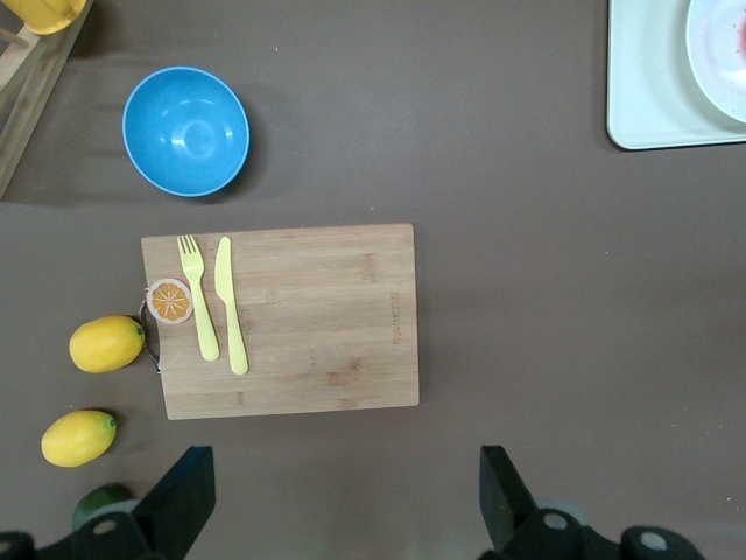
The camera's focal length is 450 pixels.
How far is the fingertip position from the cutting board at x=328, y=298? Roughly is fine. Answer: Approx. 408mm
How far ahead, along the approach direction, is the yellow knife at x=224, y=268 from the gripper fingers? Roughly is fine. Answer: Approx. 394mm
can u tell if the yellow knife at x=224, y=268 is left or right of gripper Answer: Left
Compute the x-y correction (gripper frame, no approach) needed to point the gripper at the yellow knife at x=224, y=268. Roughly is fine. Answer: Left: 177mm, up: 48mm
